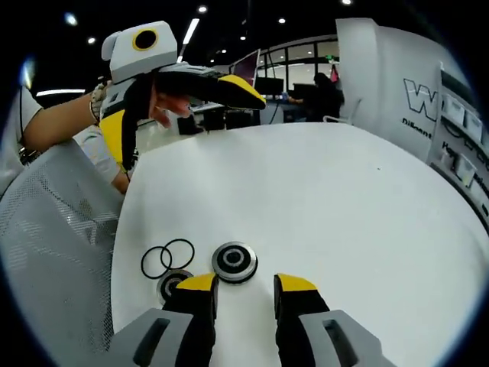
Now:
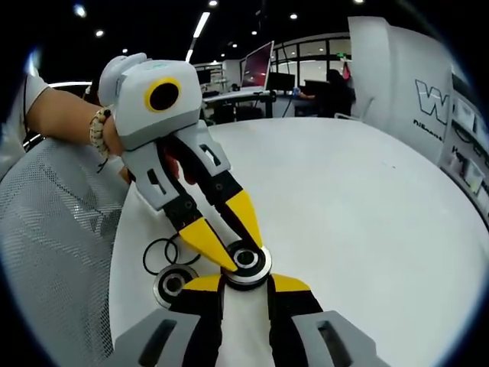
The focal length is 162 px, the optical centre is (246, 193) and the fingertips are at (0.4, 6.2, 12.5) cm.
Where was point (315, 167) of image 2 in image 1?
[301, 173]
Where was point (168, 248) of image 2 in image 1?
[163, 254]
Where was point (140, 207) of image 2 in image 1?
[135, 216]
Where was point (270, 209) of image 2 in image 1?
[259, 212]
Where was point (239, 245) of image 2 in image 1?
[229, 246]
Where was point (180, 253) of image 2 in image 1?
[174, 258]
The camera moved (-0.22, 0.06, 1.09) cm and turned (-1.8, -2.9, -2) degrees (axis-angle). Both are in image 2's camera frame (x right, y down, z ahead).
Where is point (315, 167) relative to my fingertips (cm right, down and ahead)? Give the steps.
Same point in image 1: (301, 173)
Lens distortion: small
With the camera's turn undone = (301, 173) rotated by (1.8, 2.9, 2) degrees = (311, 170)
Shift in x = 311 − 315 = -4 px, too small to triangulate
Depth by eye ≈ 26.6 cm
Right of the camera ≈ 12.1 cm
Down from the camera ≈ -4.5 cm
From the fingertips = (right, down, depth) − fingertips = (12.1, -4.5, 26.6) − (0.4, 6.2, 12.5) = (11.7, -10.7, 14.1) cm
Would the fingertips close on that exact spot? no
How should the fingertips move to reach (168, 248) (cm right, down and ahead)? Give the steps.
Same point in image 1: (163, 254)
Lens distortion: too large to triangulate
Depth by eye ≈ 15.1 cm
Right of the camera ≈ -8.3 cm
Down from the camera ≈ 5.8 cm
From the fingertips = (right, down, depth) − fingertips = (-8.3, 5.8, 15.1) − (0.4, 6.2, 12.5) = (-8.7, -0.4, 2.6) cm
Would the fingertips close on that exact spot? no
